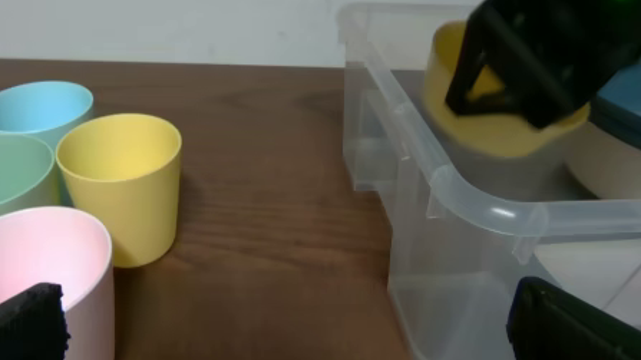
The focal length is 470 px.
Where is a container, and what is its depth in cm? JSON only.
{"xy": [491, 227], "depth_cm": 17.2}
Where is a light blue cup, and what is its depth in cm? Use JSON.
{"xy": [38, 109], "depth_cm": 35.8}
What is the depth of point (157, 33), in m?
0.586
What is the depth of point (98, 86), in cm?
54.5
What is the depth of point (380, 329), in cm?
28.3
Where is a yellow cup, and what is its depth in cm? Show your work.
Location: (118, 154)
Edges: (119, 115), (119, 266)
Span in the image = 266 - 115 = 151 px
Actual span ~ 10.2 cm
Depth = focal length * actual span / span in the image = 470 * 10.2 / 151 = 31.7 cm
